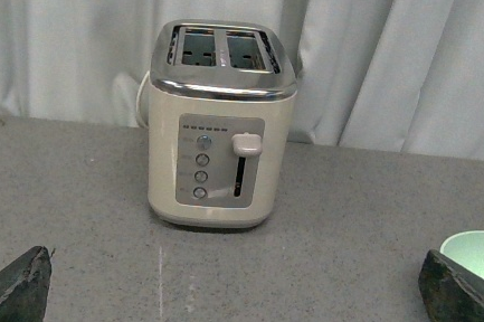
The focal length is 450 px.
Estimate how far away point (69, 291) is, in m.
0.44
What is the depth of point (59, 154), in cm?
65.8
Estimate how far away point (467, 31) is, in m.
0.61
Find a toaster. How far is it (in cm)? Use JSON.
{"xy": [224, 82], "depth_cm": 42.6}
